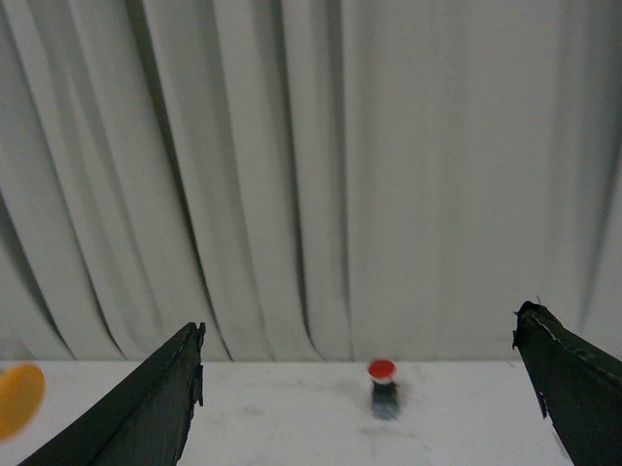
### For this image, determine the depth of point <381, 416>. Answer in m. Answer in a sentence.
From the lens, point <381, 416> is about 0.536 metres away.

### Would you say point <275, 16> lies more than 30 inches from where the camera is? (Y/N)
N

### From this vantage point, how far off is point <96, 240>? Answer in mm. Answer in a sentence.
The distance between the lens and point <96, 240> is 658 millimetres.

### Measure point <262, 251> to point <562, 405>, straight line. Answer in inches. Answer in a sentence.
In the real scene, point <262, 251> and point <562, 405> are separated by 20.6 inches, point to point.

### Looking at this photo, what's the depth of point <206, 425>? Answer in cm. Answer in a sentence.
Point <206, 425> lies at roughly 57.0 centimetres from the camera.

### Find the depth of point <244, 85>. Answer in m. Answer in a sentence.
Looking through the camera, point <244, 85> is about 0.501 metres away.

